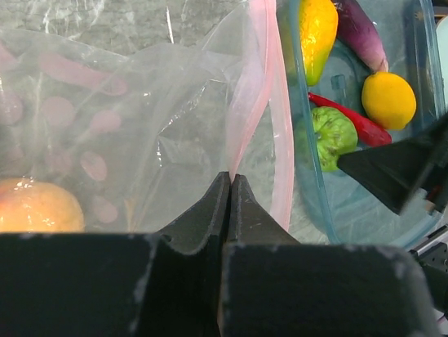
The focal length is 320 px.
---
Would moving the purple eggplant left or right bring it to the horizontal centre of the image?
left
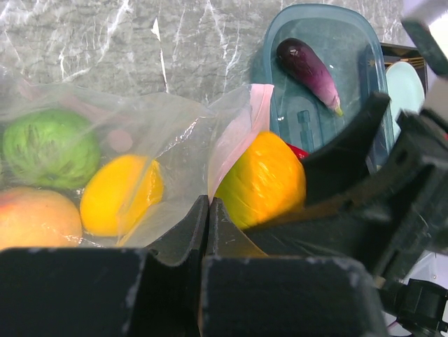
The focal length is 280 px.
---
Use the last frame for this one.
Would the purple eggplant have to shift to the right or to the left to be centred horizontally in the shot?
left
